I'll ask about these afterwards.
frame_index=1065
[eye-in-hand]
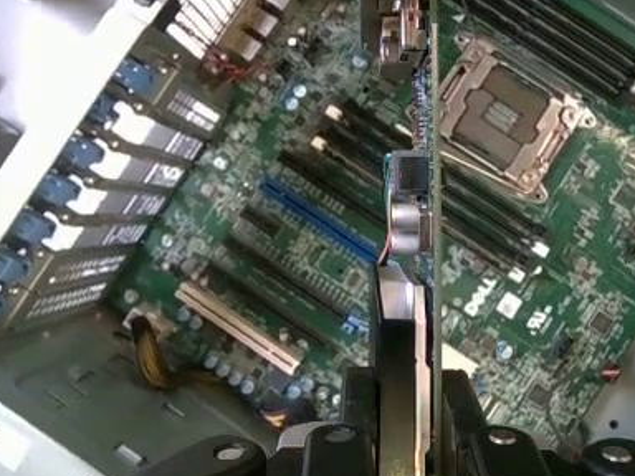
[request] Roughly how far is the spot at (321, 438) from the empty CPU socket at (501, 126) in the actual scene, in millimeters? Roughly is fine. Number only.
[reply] 318
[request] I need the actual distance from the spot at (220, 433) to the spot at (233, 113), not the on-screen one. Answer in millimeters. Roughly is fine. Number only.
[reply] 189
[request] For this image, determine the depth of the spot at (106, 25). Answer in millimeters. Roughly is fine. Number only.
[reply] 262
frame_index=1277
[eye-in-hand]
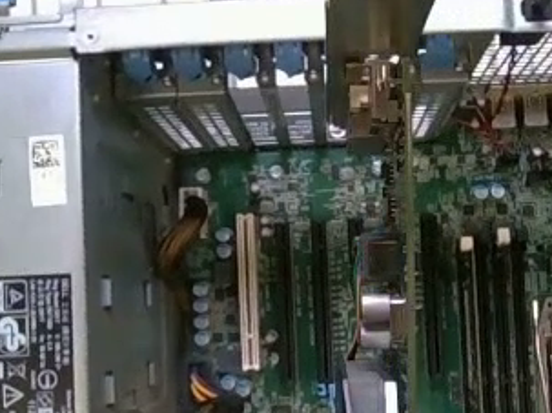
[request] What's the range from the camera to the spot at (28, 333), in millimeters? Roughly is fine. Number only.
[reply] 263
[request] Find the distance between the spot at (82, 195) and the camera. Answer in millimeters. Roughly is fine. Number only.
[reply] 271
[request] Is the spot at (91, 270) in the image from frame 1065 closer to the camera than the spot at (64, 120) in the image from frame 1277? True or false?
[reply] False
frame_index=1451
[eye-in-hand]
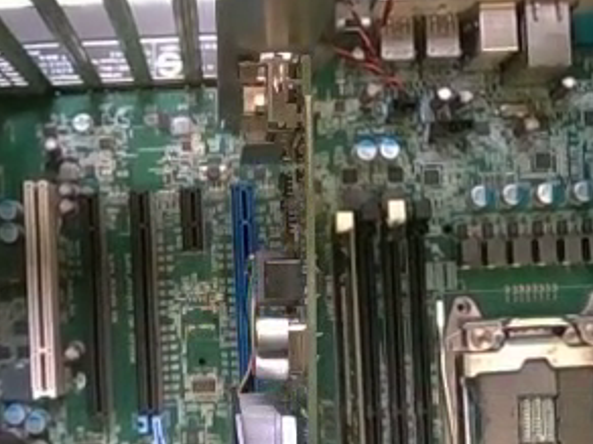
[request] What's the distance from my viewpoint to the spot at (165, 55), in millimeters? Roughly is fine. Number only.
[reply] 294
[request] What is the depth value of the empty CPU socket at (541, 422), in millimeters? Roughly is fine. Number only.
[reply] 328
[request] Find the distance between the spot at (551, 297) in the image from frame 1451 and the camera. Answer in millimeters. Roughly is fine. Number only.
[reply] 335
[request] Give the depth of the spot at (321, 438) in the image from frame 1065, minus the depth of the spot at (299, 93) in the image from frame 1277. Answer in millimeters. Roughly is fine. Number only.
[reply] -207
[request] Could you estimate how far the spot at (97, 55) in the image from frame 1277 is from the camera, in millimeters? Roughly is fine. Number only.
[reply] 293
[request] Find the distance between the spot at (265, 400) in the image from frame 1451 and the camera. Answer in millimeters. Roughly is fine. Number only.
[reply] 155
